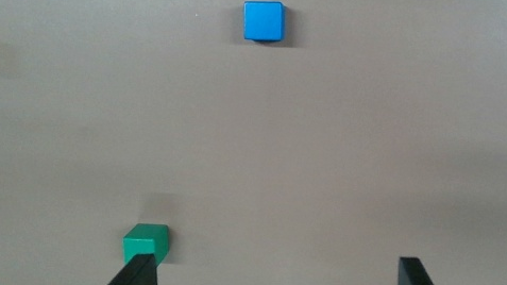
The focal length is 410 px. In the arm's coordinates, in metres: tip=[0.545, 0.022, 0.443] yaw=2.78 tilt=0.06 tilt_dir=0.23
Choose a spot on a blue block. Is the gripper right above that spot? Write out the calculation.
Blue block: at (265, 15)
Going straight down, the gripper lands at: (314, 112)
Offset right in the image ≈ -0.061 m
Offset up in the image ≈ 0.135 m
Image right, in the arm's axes = (cos(yaw), sin(yaw)) = (cos(2.78), sin(2.78)) = (-0.935, 0.354)
Image up, in the arm's axes = (-sin(yaw), cos(yaw)) = (-0.354, -0.935)
Move = offset right × image right + offset up × image up = -0.061 × (-0.935, 0.354) + 0.135 × (-0.354, -0.935) = (0.009, -0.148) m
Target = tip + move = (0.545, 0.022) + (0.009, -0.148) = (0.554, -0.126) m
Distance to move = √(0.009² + (-0.148)²) = 0.148 m
Lined up (within 0.02 m)? 0.148 ≥ 0.02, so no
